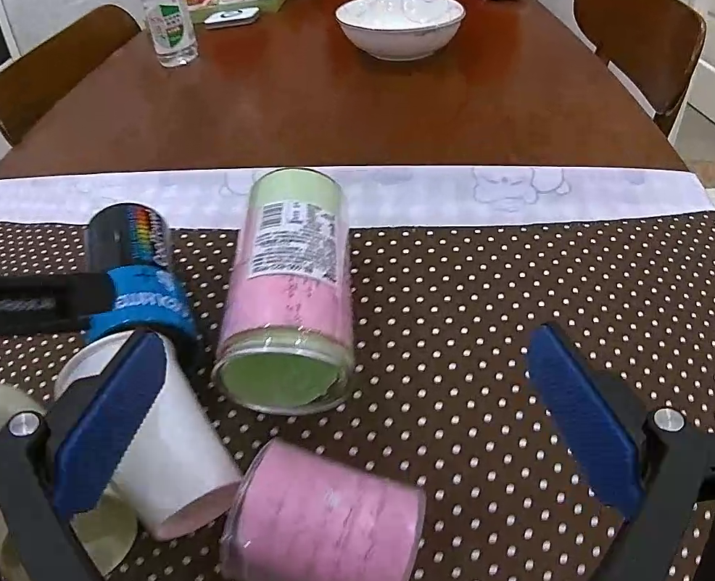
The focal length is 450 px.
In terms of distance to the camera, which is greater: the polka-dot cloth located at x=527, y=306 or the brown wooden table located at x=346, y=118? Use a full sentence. Of the polka-dot cloth located at x=527, y=306 and the brown wooden table located at x=346, y=118, the camera is farther from the brown wooden table.
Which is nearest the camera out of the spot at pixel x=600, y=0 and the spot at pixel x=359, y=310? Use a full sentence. Weighing the spot at pixel x=600, y=0 against the spot at pixel x=359, y=310 for camera distance, the nearer is the spot at pixel x=359, y=310.
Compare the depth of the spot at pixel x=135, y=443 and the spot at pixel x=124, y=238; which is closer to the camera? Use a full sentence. Of the spot at pixel x=135, y=443 and the spot at pixel x=124, y=238, the lower depth value goes to the spot at pixel x=135, y=443.
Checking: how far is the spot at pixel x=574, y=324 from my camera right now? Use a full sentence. From the look of it, the spot at pixel x=574, y=324 is 26 centimetres from the camera.
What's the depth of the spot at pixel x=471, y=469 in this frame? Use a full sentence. The range from the camera to the spot at pixel x=471, y=469 is 21 centimetres.
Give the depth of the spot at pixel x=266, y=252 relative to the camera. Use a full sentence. The distance between the camera and the spot at pixel x=266, y=252 comes out to 22 centimetres.
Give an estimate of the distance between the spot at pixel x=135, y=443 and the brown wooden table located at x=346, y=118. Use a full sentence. The 3D distance between the spot at pixel x=135, y=443 and the brown wooden table located at x=346, y=118 comes to 36 centimetres.
